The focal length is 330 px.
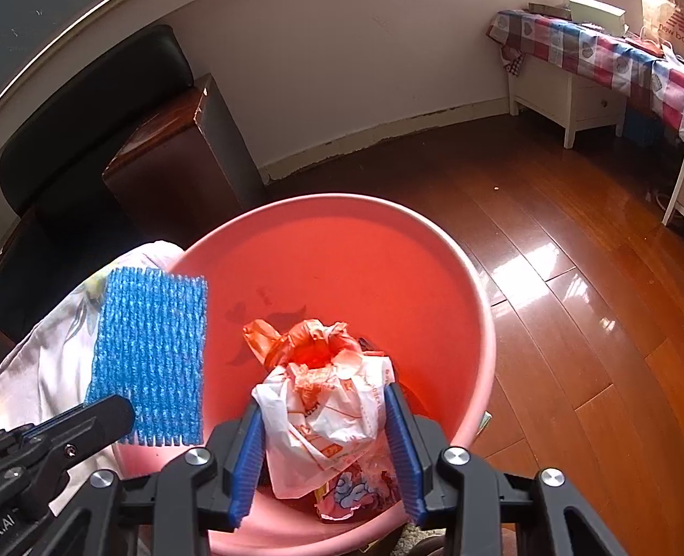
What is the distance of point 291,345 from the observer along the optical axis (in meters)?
0.118

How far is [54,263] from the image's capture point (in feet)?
2.411

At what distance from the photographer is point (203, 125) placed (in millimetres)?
452

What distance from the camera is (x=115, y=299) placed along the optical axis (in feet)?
0.436

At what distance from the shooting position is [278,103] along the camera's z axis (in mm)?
1103

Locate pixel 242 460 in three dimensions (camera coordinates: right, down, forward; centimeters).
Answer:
(-2.6, 4.7, 7.4)

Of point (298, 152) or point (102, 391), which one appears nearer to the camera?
point (102, 391)

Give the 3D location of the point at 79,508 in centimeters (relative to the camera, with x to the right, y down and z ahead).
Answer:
(-5.9, 5.0, 4.3)

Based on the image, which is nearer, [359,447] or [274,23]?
[359,447]

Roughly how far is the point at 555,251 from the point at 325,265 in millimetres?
764

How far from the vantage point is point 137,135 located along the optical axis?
526mm

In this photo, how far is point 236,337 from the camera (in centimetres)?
28.3

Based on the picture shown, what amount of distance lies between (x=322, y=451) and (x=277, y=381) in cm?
2.9

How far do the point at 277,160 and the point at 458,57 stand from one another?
88.4 centimetres

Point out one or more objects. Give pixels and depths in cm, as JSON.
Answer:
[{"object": "knotted plastic bag", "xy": [325, 406], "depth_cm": 10.2}, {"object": "red basin", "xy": [433, 254], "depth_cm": 18.3}]

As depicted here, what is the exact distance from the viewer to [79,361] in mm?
238

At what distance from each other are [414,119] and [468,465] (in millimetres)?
1432

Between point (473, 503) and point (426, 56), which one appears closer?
point (473, 503)
